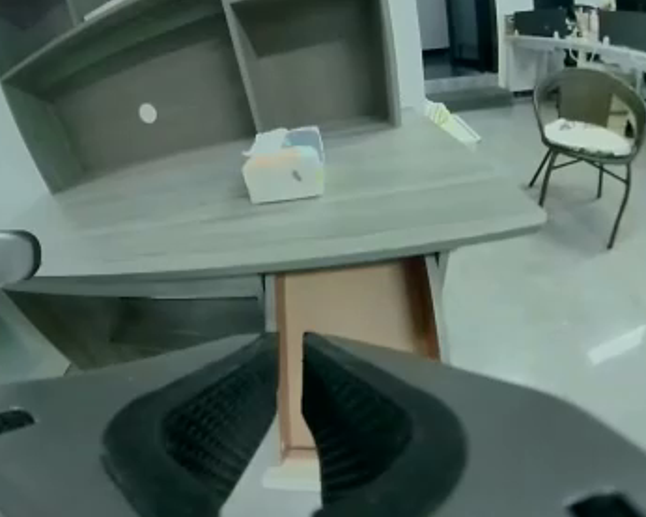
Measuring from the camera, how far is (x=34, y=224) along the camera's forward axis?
40.6 cm

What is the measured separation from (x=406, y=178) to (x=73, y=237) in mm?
479

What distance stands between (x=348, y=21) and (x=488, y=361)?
3.245ft

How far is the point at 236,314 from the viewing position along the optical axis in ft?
2.36

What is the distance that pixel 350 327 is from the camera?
0.34 meters

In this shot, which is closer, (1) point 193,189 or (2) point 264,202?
(2) point 264,202

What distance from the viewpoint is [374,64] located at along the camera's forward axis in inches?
18.30

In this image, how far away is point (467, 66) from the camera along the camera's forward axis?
2.64 meters

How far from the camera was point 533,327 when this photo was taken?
0.87 m

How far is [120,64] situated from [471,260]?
1335 millimetres

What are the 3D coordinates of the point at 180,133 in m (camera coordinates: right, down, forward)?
(-0.334, -0.285, 0.561)

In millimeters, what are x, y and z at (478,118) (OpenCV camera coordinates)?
(1476, -1221, 2246)

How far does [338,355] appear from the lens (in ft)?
0.32

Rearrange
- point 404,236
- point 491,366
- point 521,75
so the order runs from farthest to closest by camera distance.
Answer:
point 521,75, point 491,366, point 404,236

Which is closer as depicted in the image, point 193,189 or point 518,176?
point 193,189

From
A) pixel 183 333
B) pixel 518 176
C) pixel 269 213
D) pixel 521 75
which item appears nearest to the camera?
pixel 269 213

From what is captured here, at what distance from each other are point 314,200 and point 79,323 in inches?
29.45

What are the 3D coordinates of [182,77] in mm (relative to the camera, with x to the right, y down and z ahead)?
(-301, -381, 475)

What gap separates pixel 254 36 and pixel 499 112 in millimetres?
2778

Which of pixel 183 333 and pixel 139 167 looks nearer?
pixel 139 167

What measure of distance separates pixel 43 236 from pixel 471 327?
1.16 metres

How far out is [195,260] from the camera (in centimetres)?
25.9

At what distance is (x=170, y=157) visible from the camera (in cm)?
55.3
